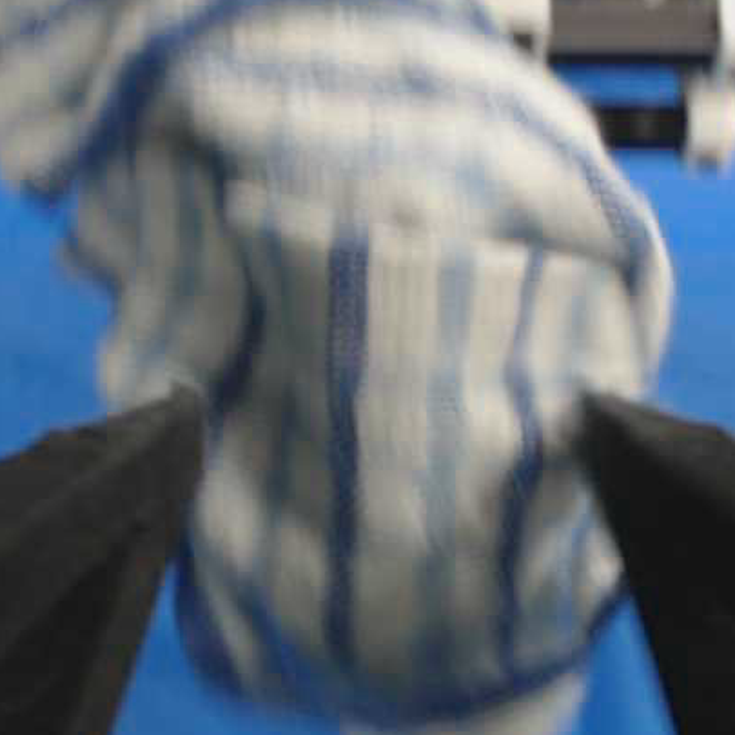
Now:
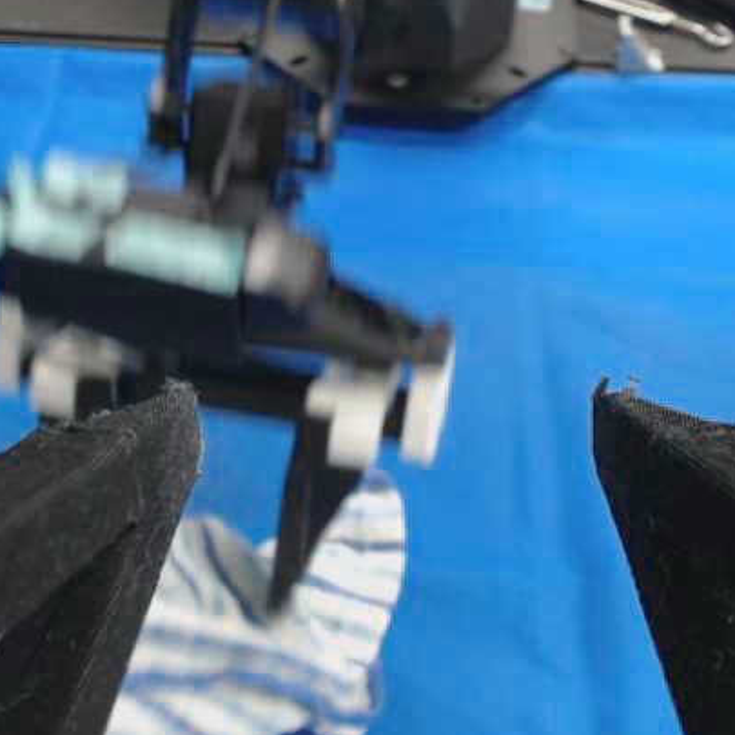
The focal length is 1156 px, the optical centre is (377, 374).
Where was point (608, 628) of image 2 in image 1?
[614, 691]
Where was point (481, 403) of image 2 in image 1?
hidden
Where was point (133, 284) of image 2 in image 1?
moved
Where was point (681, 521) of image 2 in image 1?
on the gripper
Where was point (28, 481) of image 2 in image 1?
on the gripper
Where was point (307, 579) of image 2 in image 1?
hidden
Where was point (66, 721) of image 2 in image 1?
on the gripper
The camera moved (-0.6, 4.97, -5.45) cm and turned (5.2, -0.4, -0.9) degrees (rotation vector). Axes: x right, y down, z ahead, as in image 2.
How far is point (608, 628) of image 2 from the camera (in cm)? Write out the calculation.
Match in image 1: (614, 691)
Lens distortion: small
With the camera's turn undone = (614, 691) rotated by (-5.2, 0.4, 0.9) degrees = (624, 811)
Parallax in y = 811 - 628 = 183 px
Pixels from centre = 811 - 374 = 437 px
Depth = (focal length * move down - pixels from centre * move ahead) / parallax = (1156 * 4.97 - 437 * (-5.45)) / 183 = (5745.32 - (-2381.65)) / 183 = 8126.97 / 183 = 44.4 cm
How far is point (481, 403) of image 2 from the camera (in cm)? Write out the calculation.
Match in image 1: hidden, so can't triangulate
Estimated depth ≈ 51.8 cm
